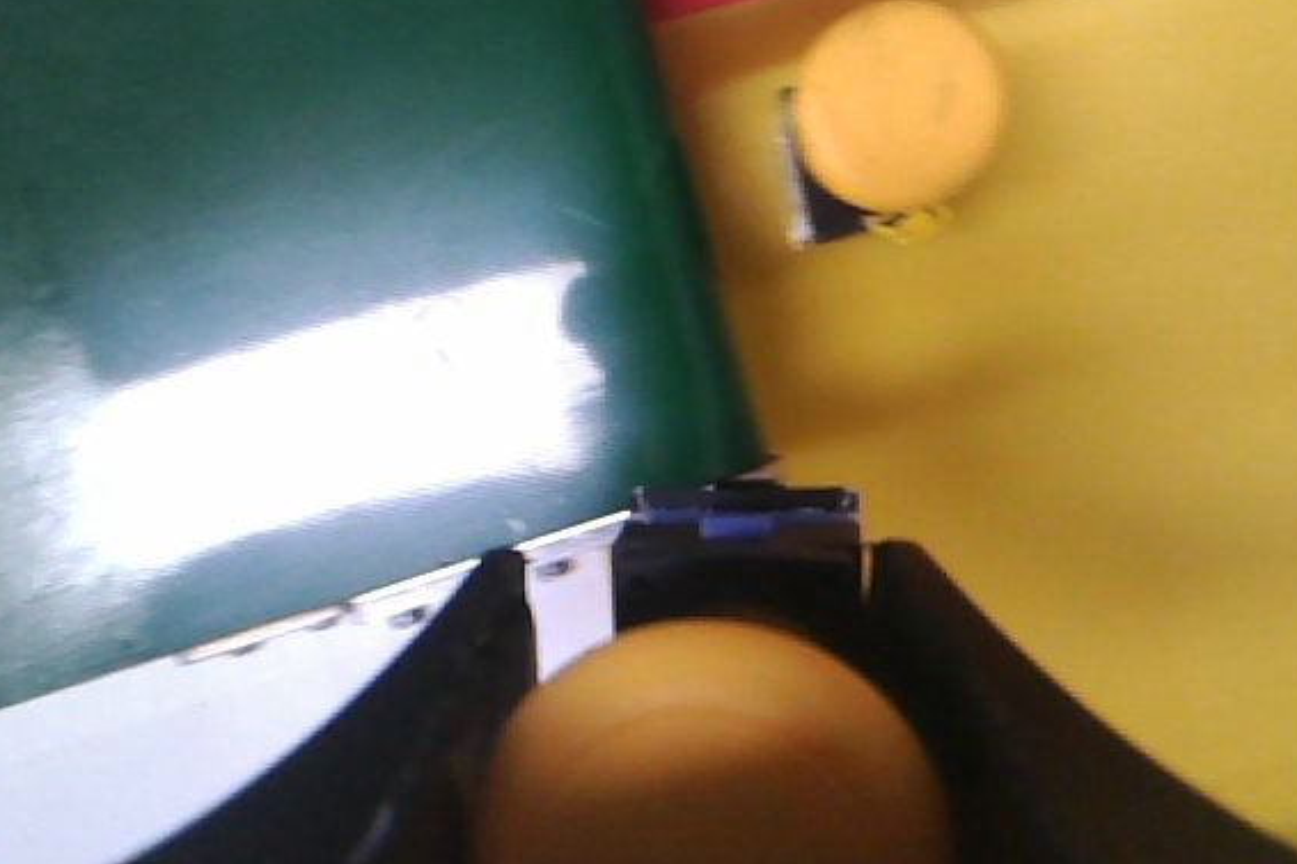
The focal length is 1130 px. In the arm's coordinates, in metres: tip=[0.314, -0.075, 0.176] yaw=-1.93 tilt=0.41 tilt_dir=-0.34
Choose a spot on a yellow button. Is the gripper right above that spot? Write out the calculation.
Yellow button: at (901, 95)
Spot straight below the gripper: (727, 635)
Gap right in the picture ≈ 0.033 m
Gap up in the picture ≈ 0.077 m
Picture right, in the arm's axes = (cos(yaw), sin(yaw)) = (cos(-1.93), sin(-1.93)) = (-0.352, -0.936)
Picture up, in the arm's axes = (-sin(yaw), cos(yaw)) = (0.936, -0.352)
Move = gap right * picture right + gap up * picture up = 0.033 * (-0.352, -0.936) + 0.077 * (0.936, -0.352) = (0.060, -0.058) m
New position = tip + move = (0.314, -0.075) + (0.060, -0.058) = (0.374, -0.133) m
Length of the move = sqrt(0.060^2 + (-0.058)^2) = 0.083 m
Lined up (within 0.02 m)? 0.083 >= 0.02, so no
